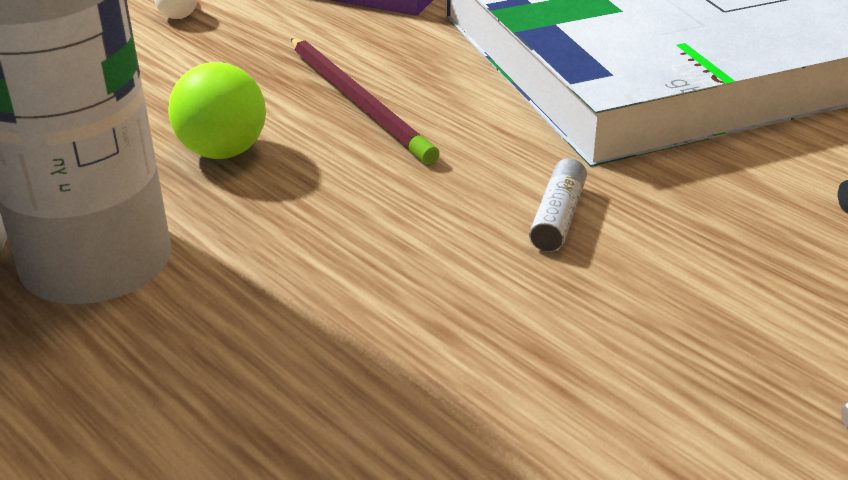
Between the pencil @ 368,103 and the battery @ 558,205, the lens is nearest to the battery.
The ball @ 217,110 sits 470 millimeters from the camera.
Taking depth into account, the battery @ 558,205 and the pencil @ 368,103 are 125 millimeters apart.
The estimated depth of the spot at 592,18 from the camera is 548 millimeters.
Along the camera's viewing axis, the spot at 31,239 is 401 millimeters out.
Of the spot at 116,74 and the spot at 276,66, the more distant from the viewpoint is the spot at 276,66.
